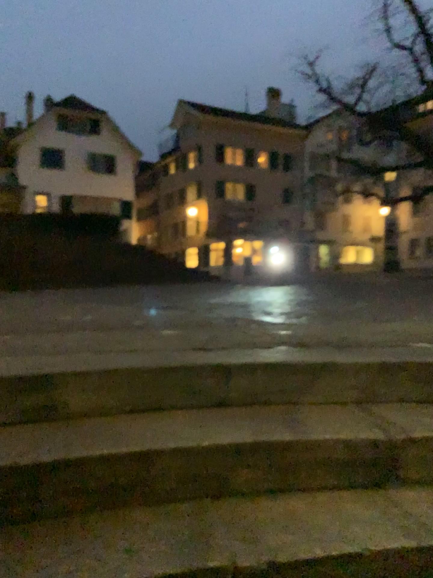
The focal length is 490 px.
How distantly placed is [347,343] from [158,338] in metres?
0.86

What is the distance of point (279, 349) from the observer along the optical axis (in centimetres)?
188

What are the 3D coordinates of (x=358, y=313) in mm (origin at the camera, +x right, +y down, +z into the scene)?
(1003, 218, 3410)

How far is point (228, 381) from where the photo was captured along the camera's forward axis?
1774 mm

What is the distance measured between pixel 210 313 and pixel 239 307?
0.48 metres

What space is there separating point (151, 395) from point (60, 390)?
0.30 m

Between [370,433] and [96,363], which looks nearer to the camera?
[370,433]

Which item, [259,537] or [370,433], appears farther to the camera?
[370,433]

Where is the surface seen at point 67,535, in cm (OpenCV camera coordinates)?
(-36, 61, 117)

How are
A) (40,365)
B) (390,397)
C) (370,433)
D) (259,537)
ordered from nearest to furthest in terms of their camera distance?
(259,537) < (370,433) < (40,365) < (390,397)

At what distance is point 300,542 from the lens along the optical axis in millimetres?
1167

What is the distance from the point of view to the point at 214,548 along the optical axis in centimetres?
111

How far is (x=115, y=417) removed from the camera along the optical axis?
155cm

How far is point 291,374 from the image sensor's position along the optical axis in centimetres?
182

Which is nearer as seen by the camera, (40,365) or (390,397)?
(40,365)

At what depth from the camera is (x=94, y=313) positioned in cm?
371

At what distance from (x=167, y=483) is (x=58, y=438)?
0.33m

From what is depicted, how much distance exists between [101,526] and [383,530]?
712 mm

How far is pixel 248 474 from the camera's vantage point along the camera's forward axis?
141 centimetres

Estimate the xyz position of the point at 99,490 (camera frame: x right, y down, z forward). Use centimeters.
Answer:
(-31, 55, 129)

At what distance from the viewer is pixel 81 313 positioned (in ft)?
12.2

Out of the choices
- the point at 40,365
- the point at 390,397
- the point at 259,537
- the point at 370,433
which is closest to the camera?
the point at 259,537

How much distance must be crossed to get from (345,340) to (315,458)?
2.85ft
